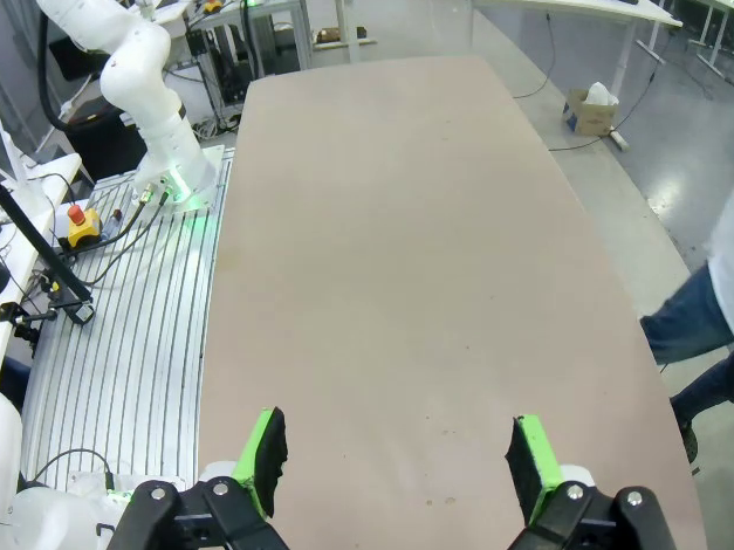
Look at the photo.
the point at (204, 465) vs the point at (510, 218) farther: the point at (510, 218)
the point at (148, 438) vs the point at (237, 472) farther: the point at (148, 438)
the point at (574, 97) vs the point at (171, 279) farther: the point at (574, 97)
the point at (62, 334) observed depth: 732 mm
